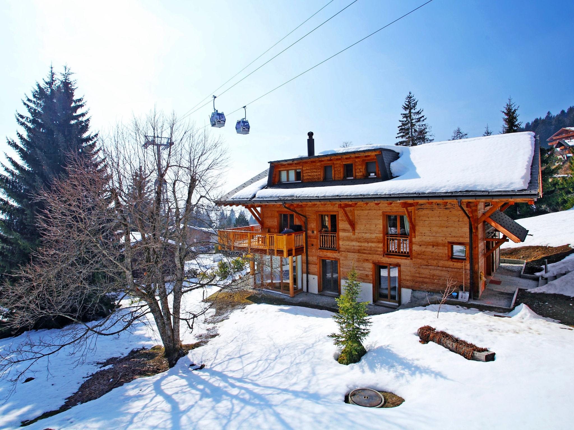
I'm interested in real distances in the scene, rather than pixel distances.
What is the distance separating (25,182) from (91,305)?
24.1ft

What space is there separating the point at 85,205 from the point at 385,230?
1198cm

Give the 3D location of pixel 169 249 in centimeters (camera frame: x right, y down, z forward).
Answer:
(-491, 144, 1192)

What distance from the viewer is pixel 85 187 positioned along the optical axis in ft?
33.6

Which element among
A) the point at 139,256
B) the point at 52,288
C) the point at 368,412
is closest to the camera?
the point at 368,412

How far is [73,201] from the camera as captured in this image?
35.4 ft

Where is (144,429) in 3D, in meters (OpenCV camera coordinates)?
(-2.89, 4.34, 5.76)

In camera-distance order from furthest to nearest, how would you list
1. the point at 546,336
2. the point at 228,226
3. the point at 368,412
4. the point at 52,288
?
the point at 228,226 > the point at 52,288 > the point at 546,336 > the point at 368,412

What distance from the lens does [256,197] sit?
1571 cm

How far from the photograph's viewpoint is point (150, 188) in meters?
10.0

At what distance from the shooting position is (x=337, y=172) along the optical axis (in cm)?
1594

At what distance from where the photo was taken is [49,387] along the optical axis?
31.5ft

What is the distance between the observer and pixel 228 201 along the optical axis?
628 inches

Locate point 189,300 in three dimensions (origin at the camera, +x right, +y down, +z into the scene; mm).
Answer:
(-5832, 5159, 17078)

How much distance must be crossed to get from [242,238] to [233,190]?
361 centimetres

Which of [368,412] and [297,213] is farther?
[297,213]

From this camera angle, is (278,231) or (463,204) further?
(278,231)

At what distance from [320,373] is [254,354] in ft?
9.69

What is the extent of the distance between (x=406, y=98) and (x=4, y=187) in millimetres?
43094

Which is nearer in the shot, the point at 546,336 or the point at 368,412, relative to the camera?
the point at 368,412

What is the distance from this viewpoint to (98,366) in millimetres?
10789

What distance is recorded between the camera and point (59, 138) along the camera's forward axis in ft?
52.5

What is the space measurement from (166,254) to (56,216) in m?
4.32
